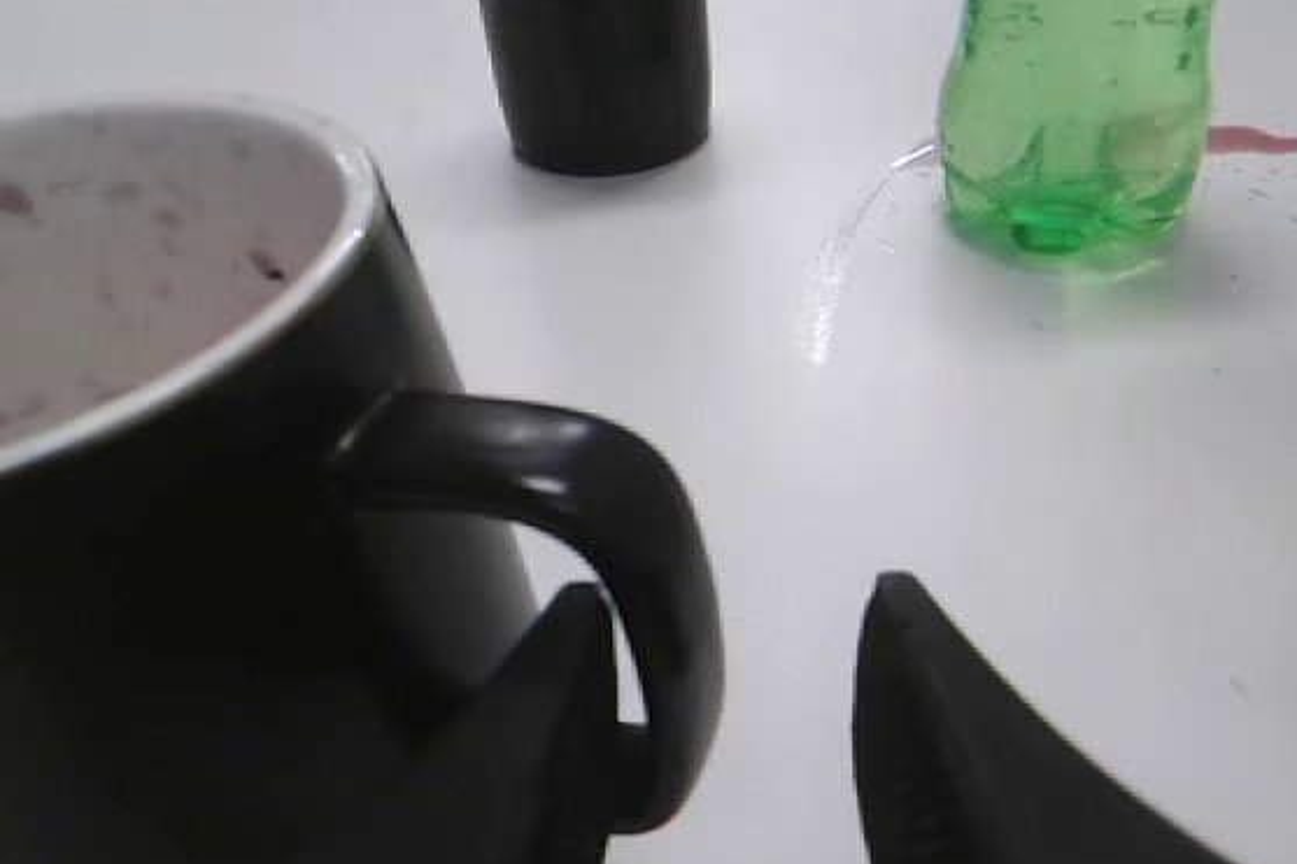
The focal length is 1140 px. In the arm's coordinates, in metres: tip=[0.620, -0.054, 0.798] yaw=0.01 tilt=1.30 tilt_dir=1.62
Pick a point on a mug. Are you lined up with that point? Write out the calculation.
Mug: pixel (189, 455)
Spot straight below the gripper: (738, 677)
Offset right in the image: about -0.039 m
Offset up in the image: about -0.006 m (measured in the arm's xy plane; from this camera angle, the point appears above the landing spot)
Image right, in the arm's axes = (cos(yaw), sin(yaw)) = (cos(0.01), sin(0.01)) = (1.000, 0.010)
Image up, in the arm's axes = (-sin(yaw), cos(yaw)) = (-0.010, 1.000)
Move = offset right * image right + offset up * image up = -0.039 * (1.000, 0.010) + (-0.006) * (-0.010, 1.000) = (-0.039, -0.006) m
Target = tip + move = (0.620, -0.054) + (-0.039, -0.006) = (0.581, -0.060) m
Distance to move = sqrt((-0.039)^2 + (-0.006)^2) = 0.039 m
Lined up (within 0.02 m)? 0.039 >= 0.02, so no
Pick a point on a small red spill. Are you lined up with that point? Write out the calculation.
Small red spill: pixel (1267, 143)
Spot straight below the gripper: (738, 677)
Offset right in the image: about 0.130 m
Offset up in the image: about 0.190 m
Image right, in the arm's axes = (cos(yaw), sin(yaw)) = (cos(0.01), sin(0.01)) = (1.000, 0.010)
Image up, in the arm's axes = (-sin(yaw), cos(yaw)) = (-0.010, 1.000)
Move = offset right * image right + offset up * image up = 0.130 * (1.000, 0.010) + 0.190 * (-0.010, 1.000) = (0.128, 0.191) m
Target = tip + move = (0.620, -0.054) + (0.128, 0.191) = (0.748, 0.137) m
Distance to move = sqrt(0.128^2 + 0.191^2) = 0.230 m
Lined up (within 0.02 m)? 0.230 >= 0.02, so no
